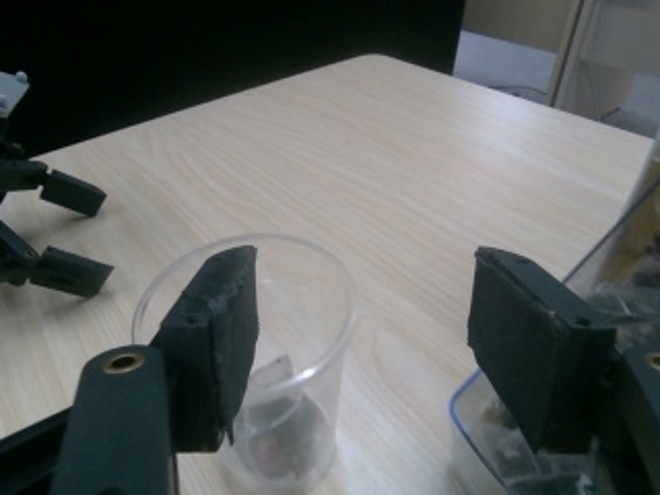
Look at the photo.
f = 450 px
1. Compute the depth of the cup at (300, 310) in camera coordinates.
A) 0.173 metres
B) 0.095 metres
A
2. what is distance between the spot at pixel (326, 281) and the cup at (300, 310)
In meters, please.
0.023 metres
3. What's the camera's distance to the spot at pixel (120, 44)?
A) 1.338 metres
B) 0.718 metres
B
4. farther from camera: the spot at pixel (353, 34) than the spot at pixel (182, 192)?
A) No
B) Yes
B
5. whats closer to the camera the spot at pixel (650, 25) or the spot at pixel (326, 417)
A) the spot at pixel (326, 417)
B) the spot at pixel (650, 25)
A
